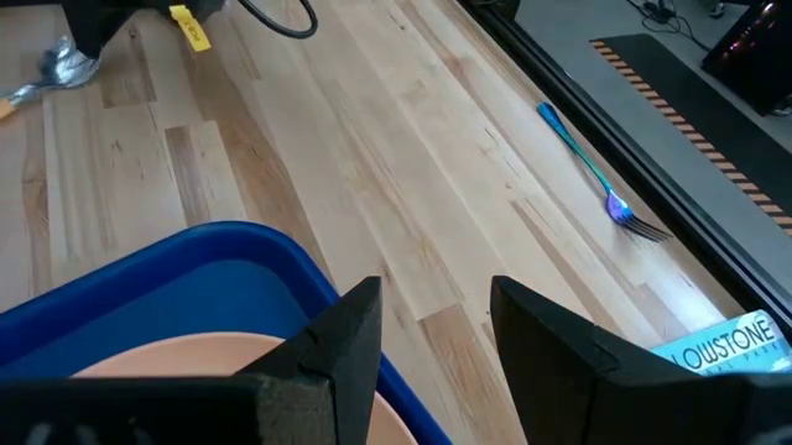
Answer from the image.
<question>Suppose the book at x=744, y=345 gets nudged to the right in the picture; would it end up more centred? Format: JSON</question>
<answer>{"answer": "no"}</answer>
<question>Would cropping away the right half of this picture keep the fork at x=620, y=211 in view? Format: JSON</question>
<answer>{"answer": "no"}</answer>
<question>Panning a tight window horizontally from the fork at x=620, y=211 toward the black frame rail at x=744, y=277: is that a pan to the left or right? Format: JSON</question>
<answer>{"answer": "right"}</answer>
<question>If the gripper sweeps from the far right of the camera view to the far left, does it pass the book at x=744, y=345 after or before passing its current position? Format: JSON</question>
<answer>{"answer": "before"}</answer>
